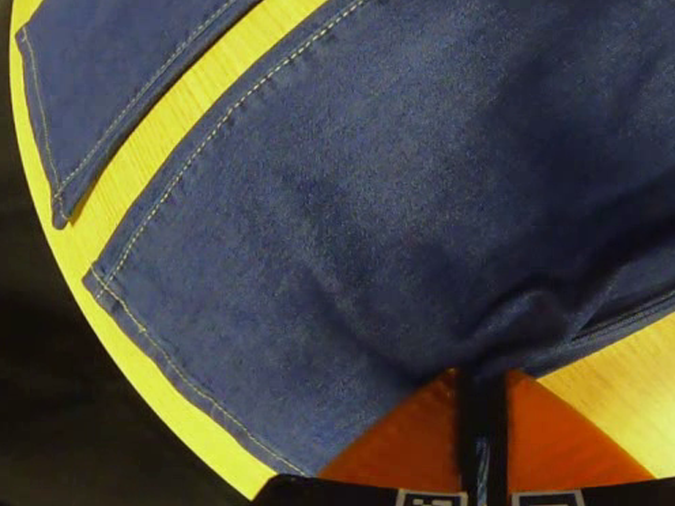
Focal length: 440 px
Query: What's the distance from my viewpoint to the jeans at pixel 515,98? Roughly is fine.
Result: Roughly 0.11 m from the viewpoint.
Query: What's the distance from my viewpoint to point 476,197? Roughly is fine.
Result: Roughly 0.12 m from the viewpoint.
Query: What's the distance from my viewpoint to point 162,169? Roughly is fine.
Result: Roughly 0.17 m from the viewpoint.
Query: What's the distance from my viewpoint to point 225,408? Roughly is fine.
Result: Roughly 0.17 m from the viewpoint.
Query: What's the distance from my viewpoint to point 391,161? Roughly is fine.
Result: Roughly 0.13 m from the viewpoint.
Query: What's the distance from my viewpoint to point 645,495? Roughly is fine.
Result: Roughly 0.05 m from the viewpoint.
